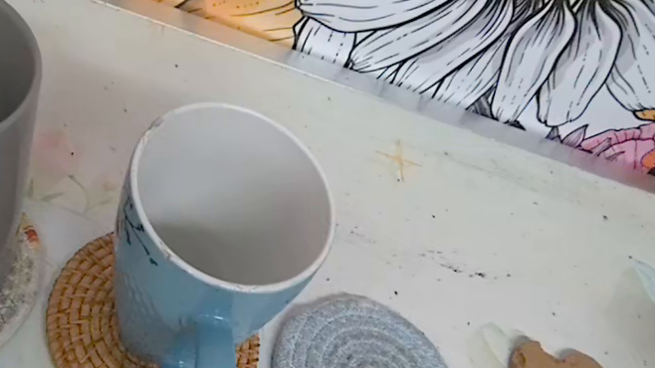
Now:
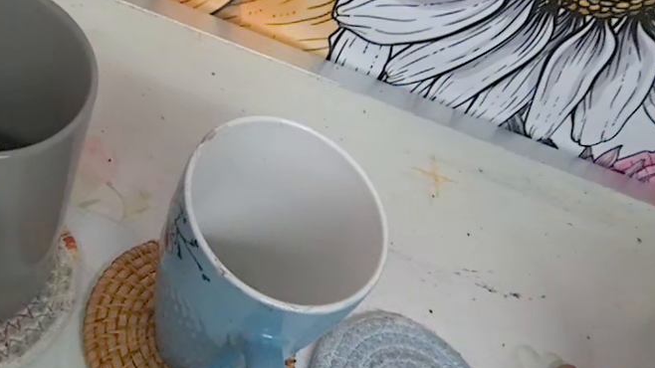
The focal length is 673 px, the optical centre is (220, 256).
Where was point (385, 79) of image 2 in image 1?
[351, 66]
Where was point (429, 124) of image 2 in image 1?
[395, 109]
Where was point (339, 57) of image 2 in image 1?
[305, 46]
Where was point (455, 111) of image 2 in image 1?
[422, 96]
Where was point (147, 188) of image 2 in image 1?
[110, 180]
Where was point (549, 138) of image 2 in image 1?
[516, 120]
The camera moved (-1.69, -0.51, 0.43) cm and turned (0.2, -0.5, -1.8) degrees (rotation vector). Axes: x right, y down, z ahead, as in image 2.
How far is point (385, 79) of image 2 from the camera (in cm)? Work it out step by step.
In image 1: (351, 66)
Lens distortion: small, but non-square pixels can throw off triangulation
Depth by eye ≈ 52.4 cm
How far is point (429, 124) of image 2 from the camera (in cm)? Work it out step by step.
In image 1: (395, 109)
Lens distortion: small, but non-square pixels can throw off triangulation
Depth by eye ≈ 48.8 cm
